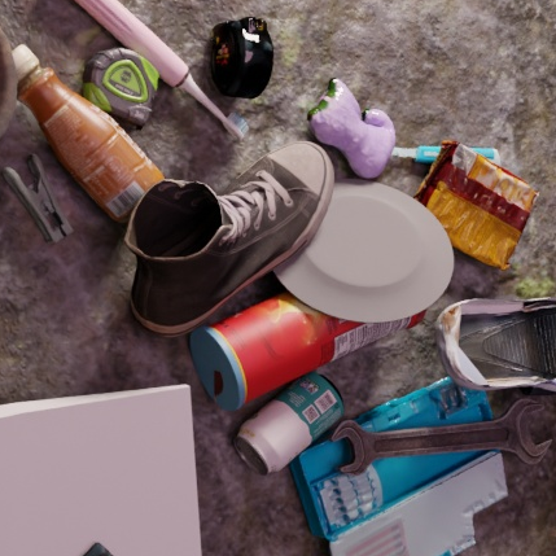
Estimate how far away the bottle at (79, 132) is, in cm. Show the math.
Edges: (12, 50), (144, 195)
Real size across the view ~ 16.6 cm
Size in pixels = sqrt((144 - 12)**2 + (195 - 50)**2) = 196 px
Focal length ~ 1190 px
Distance from the camera = focal length * real size / size in pixels = 1190 * 16.6 / 196 = 100.8 cm
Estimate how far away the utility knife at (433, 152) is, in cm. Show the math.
Edges: (391, 155), (499, 155)
Real size across the view ~ 11.1 cm
Size in pixels = 499 - 391 = 108 px
Distance from the camera = focal length * real size / size in pixels = 1190 * 11.1 / 108 = 122.3 cm
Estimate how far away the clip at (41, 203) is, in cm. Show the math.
Edges: (27, 156), (68, 234)
Real size across the view ~ 7.5 cm
Size in pixels = sqrt((68 - 27)**2 + (234 - 156)**2) = 88 px
Distance from the camera = focal length * real size / size in pixels = 1190 * 7.5 / 88 = 101.4 cm
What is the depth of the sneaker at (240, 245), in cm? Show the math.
Edges: (130, 308), (331, 159)
Real size across the view ~ 21.8 cm
Size in pixels = sqrt((331 - 130)**2 + (308 - 159)**2) = 250 px
Distance from the camera = focal length * real size / size in pixels = 1190 * 21.8 / 250 = 103.8 cm
